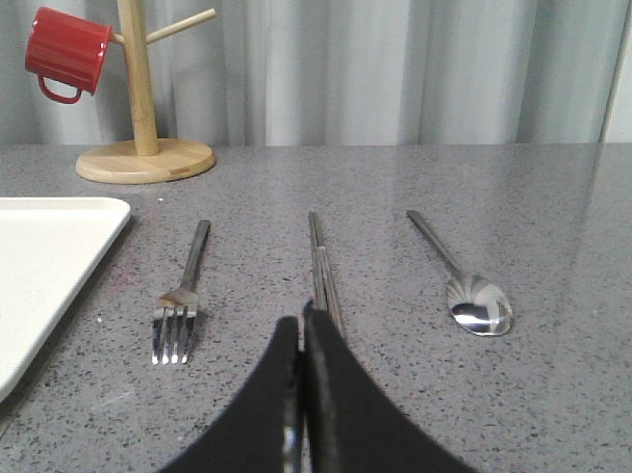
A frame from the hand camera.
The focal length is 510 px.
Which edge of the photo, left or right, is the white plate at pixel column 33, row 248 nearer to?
Left.
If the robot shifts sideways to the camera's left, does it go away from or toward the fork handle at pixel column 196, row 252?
Toward.
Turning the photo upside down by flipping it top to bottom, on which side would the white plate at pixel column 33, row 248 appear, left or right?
Left.
